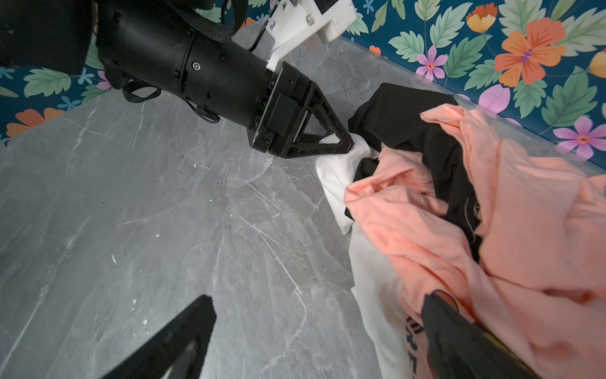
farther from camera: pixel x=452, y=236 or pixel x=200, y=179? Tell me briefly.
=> Seen from the camera, of pixel x=452, y=236 and pixel x=200, y=179 the further one is pixel x=200, y=179.
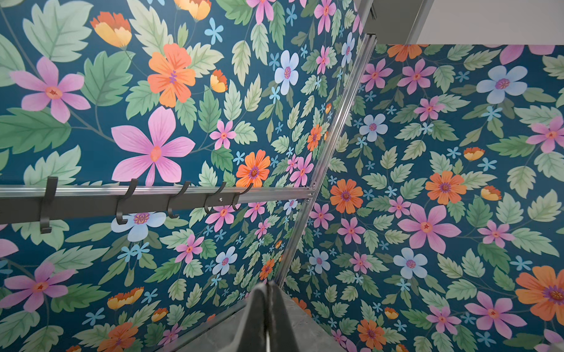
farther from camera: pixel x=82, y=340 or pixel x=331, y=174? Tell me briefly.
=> Seen from the camera, of pixel x=82, y=340 and pixel x=331, y=174 the further one is pixel x=331, y=174.
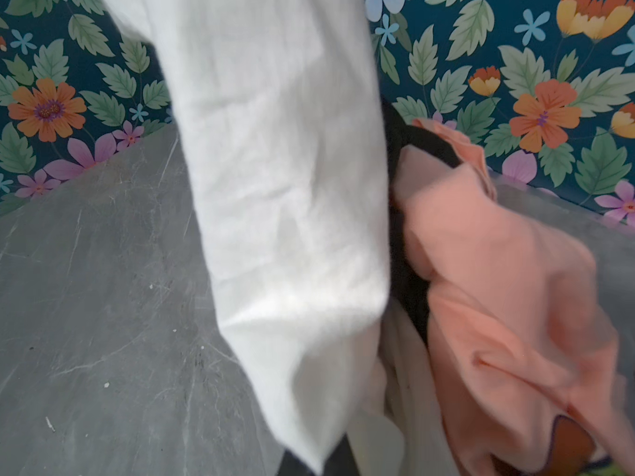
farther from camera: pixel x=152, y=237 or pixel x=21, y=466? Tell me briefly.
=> Seen from the camera, of pixel x=152, y=237 and pixel x=21, y=466 the further one is pixel x=152, y=237.
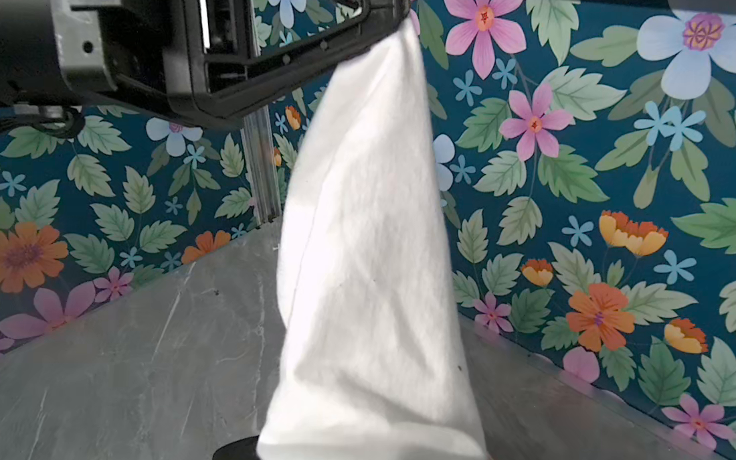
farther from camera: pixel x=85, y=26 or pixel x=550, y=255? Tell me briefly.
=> Seen from the camera, of pixel x=85, y=26 and pixel x=550, y=255 the further one is pixel x=550, y=255.
